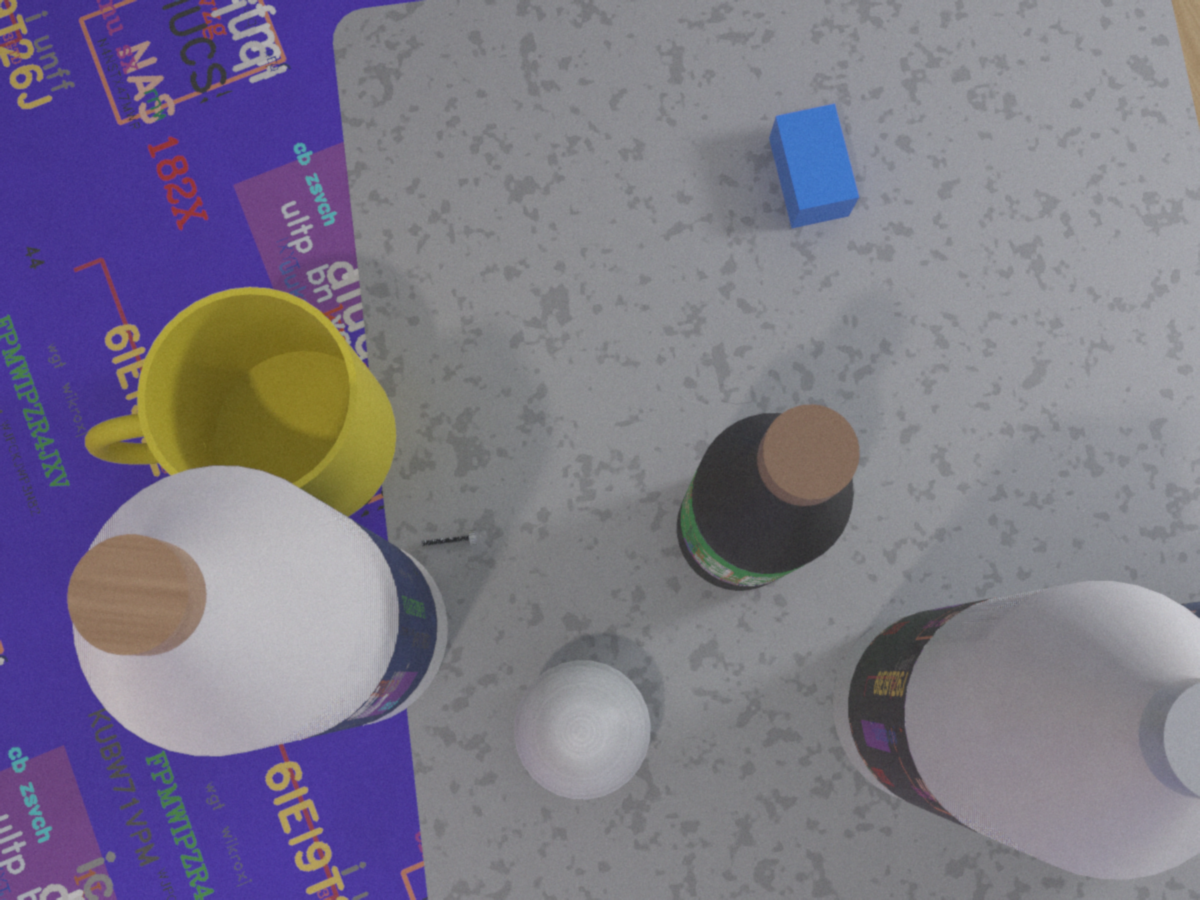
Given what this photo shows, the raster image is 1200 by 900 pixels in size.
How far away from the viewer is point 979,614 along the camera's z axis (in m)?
0.454

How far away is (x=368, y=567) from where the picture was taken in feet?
1.454

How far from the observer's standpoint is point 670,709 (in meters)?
0.638

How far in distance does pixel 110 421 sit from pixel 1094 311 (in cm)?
46.1

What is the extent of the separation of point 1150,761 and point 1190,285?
0.395m

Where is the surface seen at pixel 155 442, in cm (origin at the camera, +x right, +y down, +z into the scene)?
(-18.1, -0.3, 55.4)

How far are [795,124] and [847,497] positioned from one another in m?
0.231

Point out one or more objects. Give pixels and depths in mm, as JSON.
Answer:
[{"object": "mug", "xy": [258, 399], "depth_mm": 659}, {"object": "bolt", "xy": [454, 539], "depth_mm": 647}]

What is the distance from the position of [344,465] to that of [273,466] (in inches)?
3.69

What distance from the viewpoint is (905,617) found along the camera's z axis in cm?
59.9

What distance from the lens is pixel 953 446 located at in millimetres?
658

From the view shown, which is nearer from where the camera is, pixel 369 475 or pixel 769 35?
pixel 369 475

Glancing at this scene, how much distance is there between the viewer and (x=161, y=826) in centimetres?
63.1

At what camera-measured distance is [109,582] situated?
338 mm

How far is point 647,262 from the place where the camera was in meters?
0.673

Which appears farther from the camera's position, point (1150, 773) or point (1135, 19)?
point (1135, 19)

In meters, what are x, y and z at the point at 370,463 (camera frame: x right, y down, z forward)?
(-0.103, 0.006, 0.613)

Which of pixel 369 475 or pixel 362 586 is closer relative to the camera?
pixel 362 586
